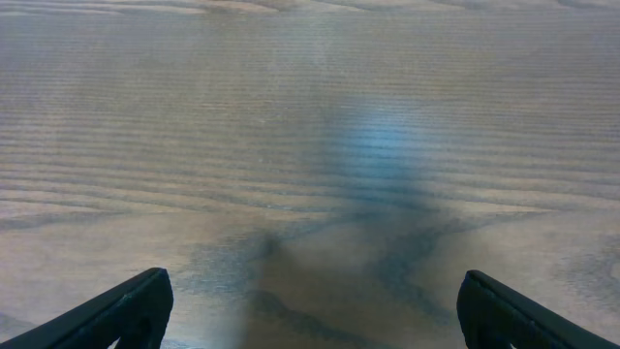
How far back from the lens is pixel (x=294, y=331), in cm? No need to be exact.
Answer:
approx. 16cm
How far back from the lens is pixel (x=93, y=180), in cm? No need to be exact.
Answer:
approx. 20cm
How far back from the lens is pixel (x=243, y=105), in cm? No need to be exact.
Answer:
approx. 23cm
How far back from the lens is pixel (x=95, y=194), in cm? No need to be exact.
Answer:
approx. 20cm
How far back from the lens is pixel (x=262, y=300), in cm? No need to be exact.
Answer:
approx. 17cm
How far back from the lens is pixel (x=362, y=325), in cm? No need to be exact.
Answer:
approx. 16cm
